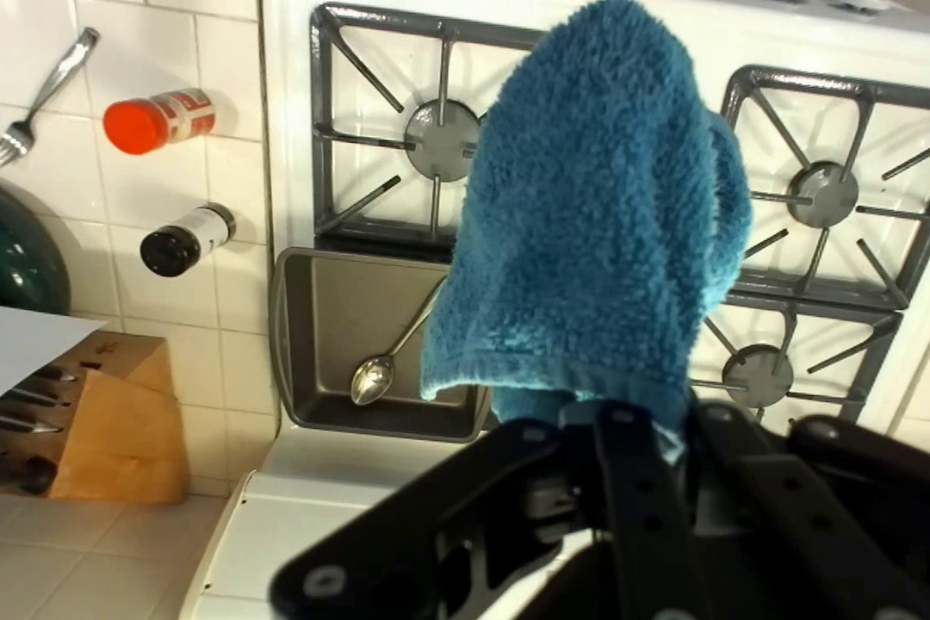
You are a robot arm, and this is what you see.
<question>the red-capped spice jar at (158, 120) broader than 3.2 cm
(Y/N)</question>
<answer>Y</answer>
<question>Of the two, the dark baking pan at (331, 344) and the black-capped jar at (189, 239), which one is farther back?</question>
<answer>the dark baking pan</answer>
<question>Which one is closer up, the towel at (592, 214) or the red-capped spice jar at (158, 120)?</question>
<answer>the towel</answer>
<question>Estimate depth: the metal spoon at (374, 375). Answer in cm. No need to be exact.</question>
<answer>72 cm</answer>
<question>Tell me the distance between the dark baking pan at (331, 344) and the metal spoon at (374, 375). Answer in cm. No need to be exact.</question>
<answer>6 cm</answer>
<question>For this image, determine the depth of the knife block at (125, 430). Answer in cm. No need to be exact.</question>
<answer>67 cm</answer>
